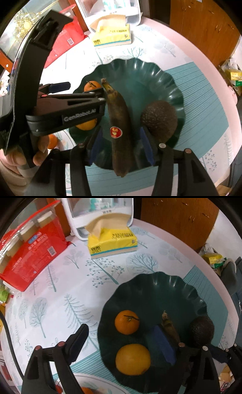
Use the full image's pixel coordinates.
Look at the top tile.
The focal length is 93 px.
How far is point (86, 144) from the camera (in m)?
0.08
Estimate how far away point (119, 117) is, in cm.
14.4
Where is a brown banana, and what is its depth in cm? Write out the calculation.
Location: (119, 120)
Edge pixels: (110, 128), (131, 125)
Span in pixels = √((131 − 110)² + (128 − 125)²) = 21 px
Physical span ≈ 3.5 cm
Distance from the camera = focal length × physical span / span in pixels = 93 × 3.5 / 21 = 15.5 cm
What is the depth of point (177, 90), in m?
0.16
